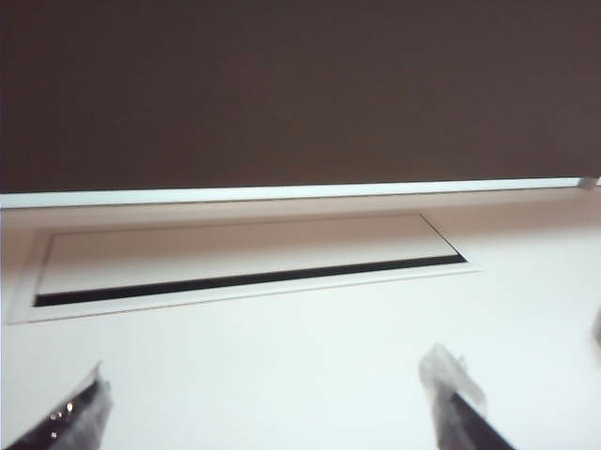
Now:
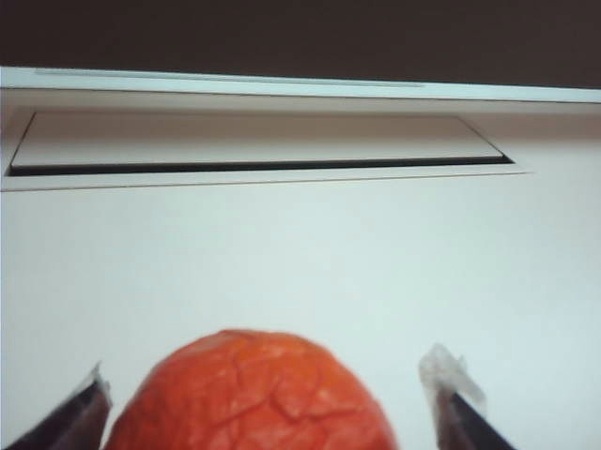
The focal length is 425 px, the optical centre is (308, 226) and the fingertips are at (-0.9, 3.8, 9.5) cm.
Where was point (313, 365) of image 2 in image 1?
out of view
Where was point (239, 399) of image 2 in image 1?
out of view
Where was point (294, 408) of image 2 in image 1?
out of view
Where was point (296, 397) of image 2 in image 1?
out of view
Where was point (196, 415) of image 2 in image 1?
out of view
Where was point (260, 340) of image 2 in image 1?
out of view
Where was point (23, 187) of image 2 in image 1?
[48, 316]
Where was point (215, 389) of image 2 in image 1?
out of view
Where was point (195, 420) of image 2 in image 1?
out of view
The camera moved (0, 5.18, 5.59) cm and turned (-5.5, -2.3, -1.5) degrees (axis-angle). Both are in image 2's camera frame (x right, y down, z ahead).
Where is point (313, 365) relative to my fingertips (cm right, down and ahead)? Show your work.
Same point in image 1: out of view, so can't triangulate
Depth ≈ 10.0 cm
Right of the camera = (x - centre x) * depth / focal length = (313 - 308) * 10.0 / 425 = 0.1 cm
Down from the camera = (y - centre y) * depth / focal length = (365 - 226) * 10.0 / 425 = 3.3 cm
Offset = (right, down, depth) - fingertips = (0.1, 3.3, 10.0) - (-0.9, 3.8, 9.5) = (1.0, -0.5, 0.5) cm
Would closing now pinch that exact spot? maybe
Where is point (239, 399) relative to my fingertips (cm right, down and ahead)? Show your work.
Same point in image 1: out of view, so can't triangulate
Depth ≈ 8.8 cm
Right of the camera = (x - centre x) * depth / focal length = (239 - 308) * 8.8 / 425 = -1.4 cm
Down from the camera = (y - centre y) * depth / focal length = (399 - 226) * 8.8 / 425 = 3.6 cm
Offset = (right, down, depth) - fingertips = (-1.4, 3.6, 8.8) - (-0.9, 3.8, 9.5) = (-0.5, -0.2, -0.7) cm
Would closing now pinch that exact spot? yes
